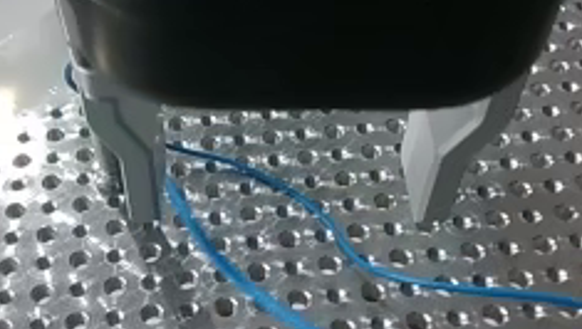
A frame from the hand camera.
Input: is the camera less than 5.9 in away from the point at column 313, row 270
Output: nope
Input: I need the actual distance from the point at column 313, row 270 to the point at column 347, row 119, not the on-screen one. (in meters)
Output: 0.083 m
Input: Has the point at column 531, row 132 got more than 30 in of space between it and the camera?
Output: nope
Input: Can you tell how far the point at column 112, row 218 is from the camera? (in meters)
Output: 0.311 m
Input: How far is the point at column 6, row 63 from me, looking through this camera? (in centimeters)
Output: 37.1 cm
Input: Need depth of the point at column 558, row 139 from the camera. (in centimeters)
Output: 34.8 cm
